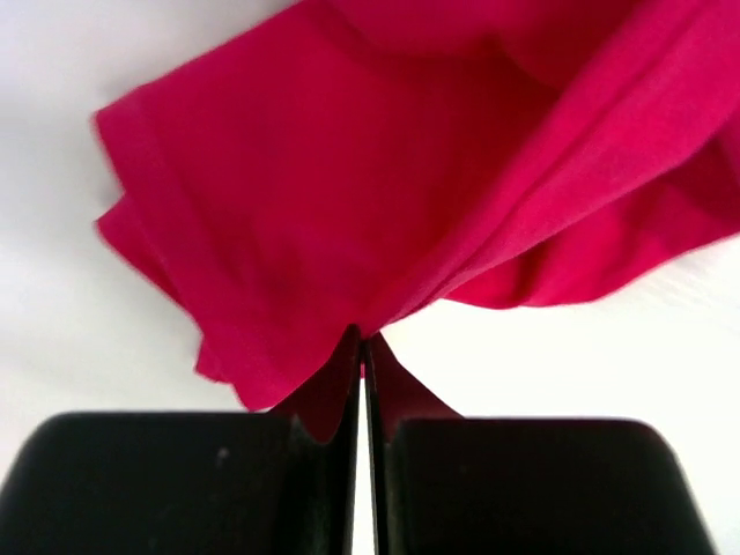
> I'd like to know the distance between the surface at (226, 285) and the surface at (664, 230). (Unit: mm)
Close to 160 mm.
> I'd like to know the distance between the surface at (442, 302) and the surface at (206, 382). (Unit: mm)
Close to 111 mm.
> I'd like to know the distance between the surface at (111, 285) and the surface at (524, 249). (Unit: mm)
Close to 159 mm.
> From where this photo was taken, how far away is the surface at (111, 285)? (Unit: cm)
It's about 18.2 cm away.
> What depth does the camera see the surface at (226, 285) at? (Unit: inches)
I'd estimate 6.7 in.
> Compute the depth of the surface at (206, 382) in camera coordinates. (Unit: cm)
The camera is 20.3 cm from the surface at (206, 382).
